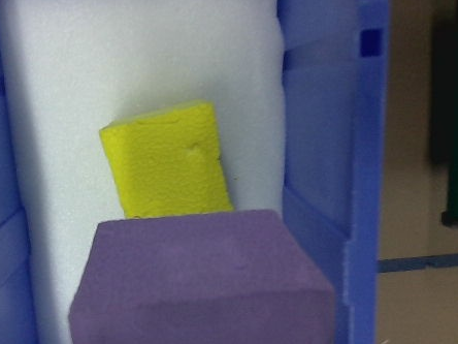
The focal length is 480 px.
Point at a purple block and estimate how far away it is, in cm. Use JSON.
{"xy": [203, 320], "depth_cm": 10.6}
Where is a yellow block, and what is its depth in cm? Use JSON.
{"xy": [167, 160], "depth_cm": 24.4}
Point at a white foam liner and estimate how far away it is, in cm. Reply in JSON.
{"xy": [137, 58], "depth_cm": 29.4}
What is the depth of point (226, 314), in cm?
10.6
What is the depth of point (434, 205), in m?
0.339
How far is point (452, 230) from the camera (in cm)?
34.3
